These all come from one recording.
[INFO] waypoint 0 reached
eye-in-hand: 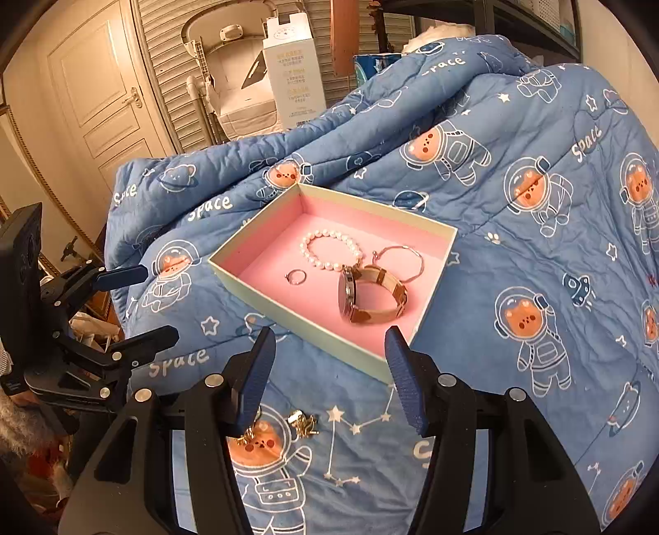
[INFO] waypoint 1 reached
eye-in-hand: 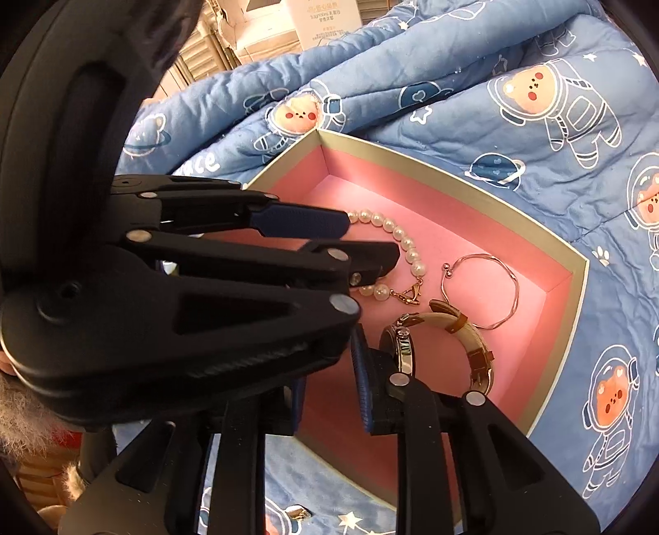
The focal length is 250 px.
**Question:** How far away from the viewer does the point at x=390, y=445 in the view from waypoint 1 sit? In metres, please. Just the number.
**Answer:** 0.111

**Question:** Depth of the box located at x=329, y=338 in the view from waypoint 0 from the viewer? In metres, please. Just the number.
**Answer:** 0.175

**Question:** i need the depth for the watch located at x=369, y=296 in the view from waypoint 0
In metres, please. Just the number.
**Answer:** 0.242

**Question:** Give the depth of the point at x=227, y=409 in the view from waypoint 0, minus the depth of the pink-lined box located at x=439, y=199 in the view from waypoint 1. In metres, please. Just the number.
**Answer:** -0.080

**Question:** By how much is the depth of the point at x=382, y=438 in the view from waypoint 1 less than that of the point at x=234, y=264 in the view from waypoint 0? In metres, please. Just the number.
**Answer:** 0.152

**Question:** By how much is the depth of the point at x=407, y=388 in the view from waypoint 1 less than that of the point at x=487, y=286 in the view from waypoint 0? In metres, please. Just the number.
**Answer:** 0.154

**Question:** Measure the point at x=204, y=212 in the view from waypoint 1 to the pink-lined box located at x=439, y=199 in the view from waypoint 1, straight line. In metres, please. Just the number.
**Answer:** 0.132

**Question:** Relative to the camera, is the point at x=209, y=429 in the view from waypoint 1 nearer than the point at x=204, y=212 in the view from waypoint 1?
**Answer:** Yes.

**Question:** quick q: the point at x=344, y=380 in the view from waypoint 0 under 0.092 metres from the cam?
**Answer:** No.

